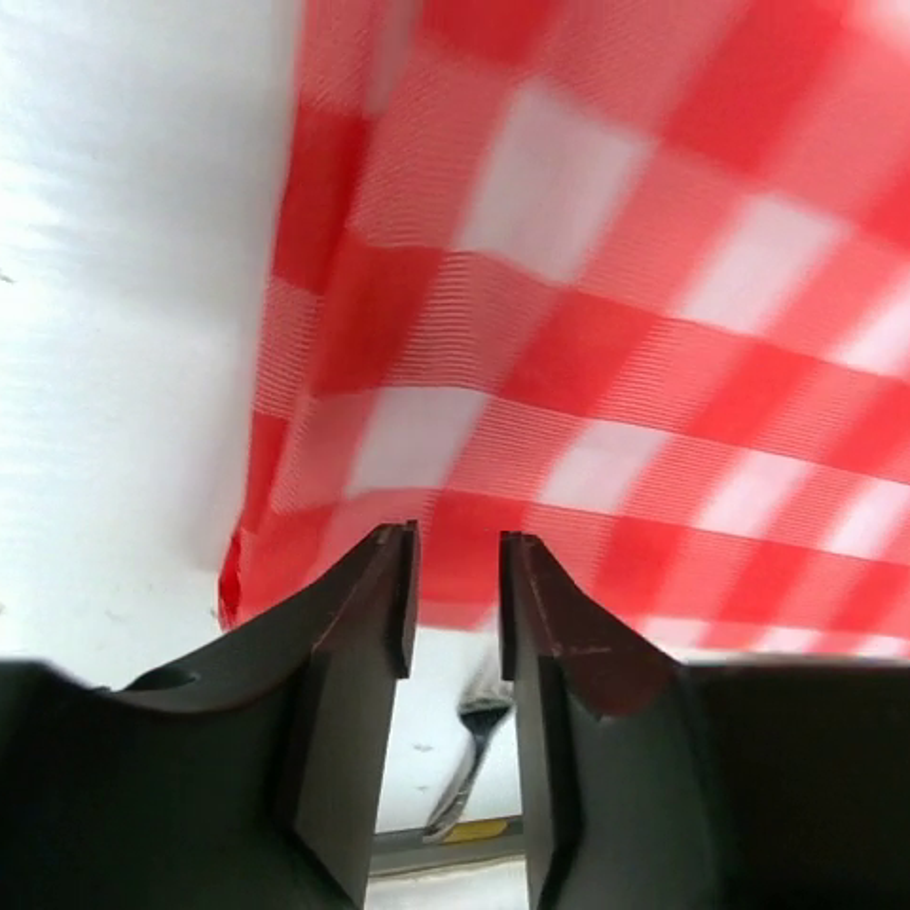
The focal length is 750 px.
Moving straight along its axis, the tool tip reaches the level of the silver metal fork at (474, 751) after twenty-six millimetres.
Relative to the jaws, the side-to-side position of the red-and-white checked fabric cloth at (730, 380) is seventy-two millimetres to the right.
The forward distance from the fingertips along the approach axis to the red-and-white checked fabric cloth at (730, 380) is sixty-two millimetres.
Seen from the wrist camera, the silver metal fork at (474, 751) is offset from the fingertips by two millimetres to the right.
